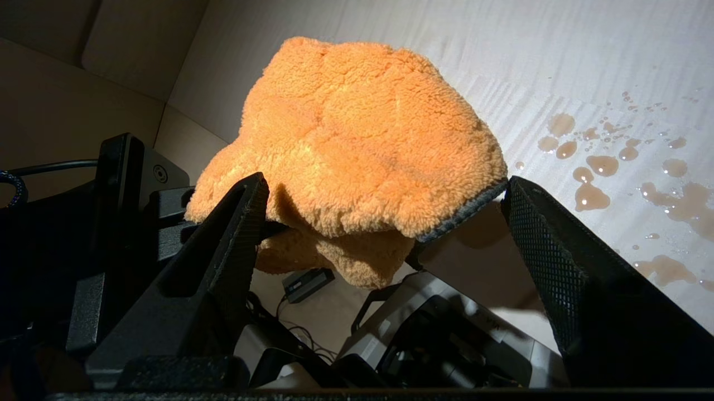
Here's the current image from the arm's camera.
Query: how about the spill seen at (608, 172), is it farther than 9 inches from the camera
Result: Yes
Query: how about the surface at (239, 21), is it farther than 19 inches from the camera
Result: Yes
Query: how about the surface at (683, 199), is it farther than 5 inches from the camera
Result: Yes
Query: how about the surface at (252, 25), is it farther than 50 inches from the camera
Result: No
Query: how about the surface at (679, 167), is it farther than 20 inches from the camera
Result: No
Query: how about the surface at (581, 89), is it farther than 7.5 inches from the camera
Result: Yes
